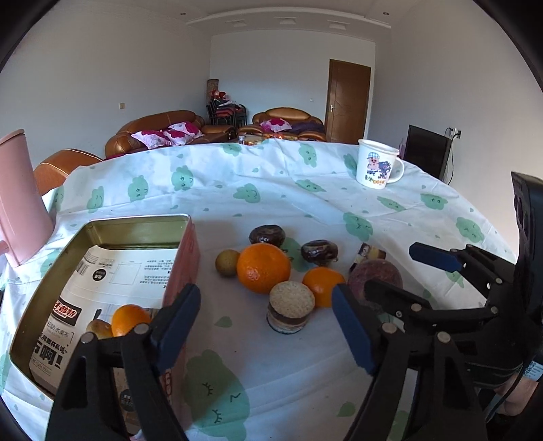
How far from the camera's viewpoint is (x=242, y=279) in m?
0.170

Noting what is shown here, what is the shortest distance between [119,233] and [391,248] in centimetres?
34.4

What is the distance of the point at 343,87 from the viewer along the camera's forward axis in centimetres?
327.8

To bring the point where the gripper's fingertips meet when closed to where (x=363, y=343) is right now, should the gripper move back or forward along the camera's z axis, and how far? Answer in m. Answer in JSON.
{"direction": "back", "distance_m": 0.063}

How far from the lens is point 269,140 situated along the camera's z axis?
456 mm

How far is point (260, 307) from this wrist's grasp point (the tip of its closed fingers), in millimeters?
50

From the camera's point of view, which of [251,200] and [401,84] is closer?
[251,200]

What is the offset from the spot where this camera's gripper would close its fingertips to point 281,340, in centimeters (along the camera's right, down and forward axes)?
(1.2, 4.9, 1.4)

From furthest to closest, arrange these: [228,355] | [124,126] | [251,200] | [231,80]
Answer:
[231,80]
[124,126]
[251,200]
[228,355]

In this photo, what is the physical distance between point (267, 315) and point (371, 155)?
1.275 ft

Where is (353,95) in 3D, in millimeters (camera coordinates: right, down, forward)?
(1819, -2831, 3321)

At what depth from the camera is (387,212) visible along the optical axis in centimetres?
32.7

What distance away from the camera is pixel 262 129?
325.6 centimetres

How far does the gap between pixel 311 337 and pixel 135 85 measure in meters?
3.407

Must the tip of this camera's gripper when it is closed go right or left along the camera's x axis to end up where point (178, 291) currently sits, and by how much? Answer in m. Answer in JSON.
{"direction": "left", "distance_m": 0.064}

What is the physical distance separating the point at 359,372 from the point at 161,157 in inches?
18.17

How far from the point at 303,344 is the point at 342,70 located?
474.4 centimetres

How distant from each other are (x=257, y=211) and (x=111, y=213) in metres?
0.258

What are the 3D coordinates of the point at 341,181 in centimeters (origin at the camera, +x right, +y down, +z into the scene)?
(16.9, -11.3, 43.1)

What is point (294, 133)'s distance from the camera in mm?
3216

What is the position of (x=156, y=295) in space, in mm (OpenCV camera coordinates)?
(-103, 60, 170)

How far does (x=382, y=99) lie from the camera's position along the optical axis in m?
2.806

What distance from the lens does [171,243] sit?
226 millimetres

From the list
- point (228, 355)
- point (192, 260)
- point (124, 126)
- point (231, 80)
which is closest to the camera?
point (228, 355)

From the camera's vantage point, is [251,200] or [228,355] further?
[251,200]

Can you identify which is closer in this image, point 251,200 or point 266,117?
point 251,200

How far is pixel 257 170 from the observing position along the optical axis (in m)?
0.416
